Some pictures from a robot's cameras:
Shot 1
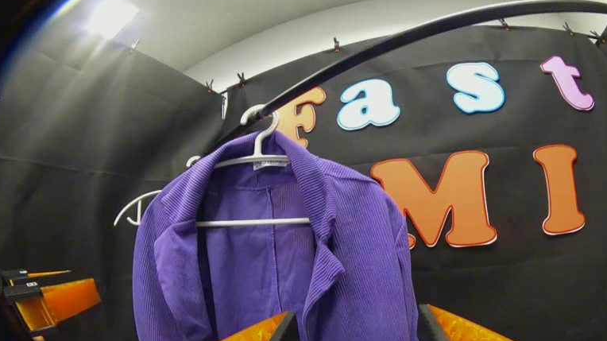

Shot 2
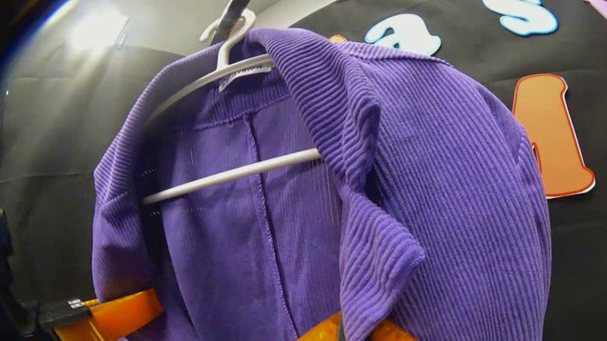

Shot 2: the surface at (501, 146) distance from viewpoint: 4.3 inches
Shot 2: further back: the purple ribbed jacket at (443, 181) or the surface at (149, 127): the surface at (149, 127)
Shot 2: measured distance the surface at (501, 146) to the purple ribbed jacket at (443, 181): 1.7 inches
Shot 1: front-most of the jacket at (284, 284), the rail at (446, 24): the rail
